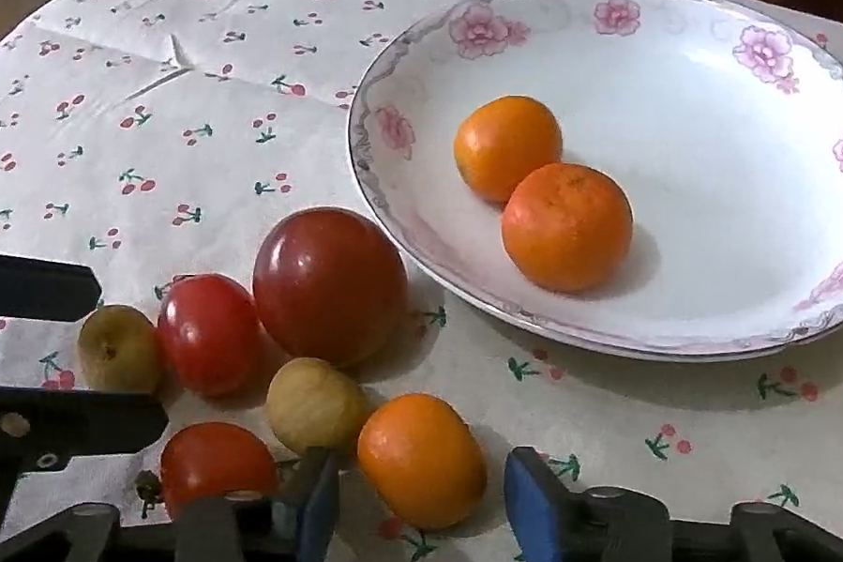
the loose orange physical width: 26 millimeters
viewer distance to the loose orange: 146 millimeters
